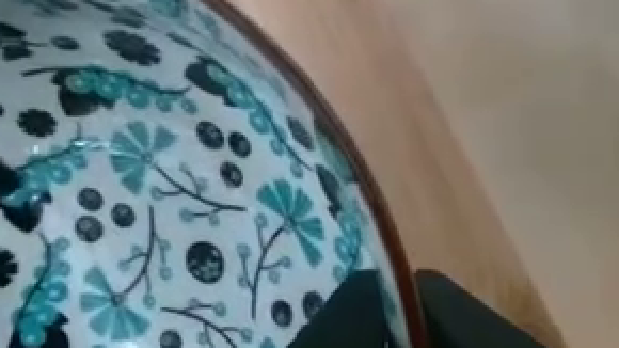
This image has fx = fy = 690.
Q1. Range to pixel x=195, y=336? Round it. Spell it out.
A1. Five inches.

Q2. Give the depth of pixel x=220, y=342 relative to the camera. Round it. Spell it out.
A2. Five inches.

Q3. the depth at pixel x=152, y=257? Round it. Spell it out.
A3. Six inches.

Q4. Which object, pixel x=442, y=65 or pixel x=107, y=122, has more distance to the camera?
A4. Pixel x=442, y=65.

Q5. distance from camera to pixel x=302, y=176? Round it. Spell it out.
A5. Five inches.

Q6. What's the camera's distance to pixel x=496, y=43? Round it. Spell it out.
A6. Eight inches.

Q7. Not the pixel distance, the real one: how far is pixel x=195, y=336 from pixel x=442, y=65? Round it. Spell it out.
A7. Four inches.

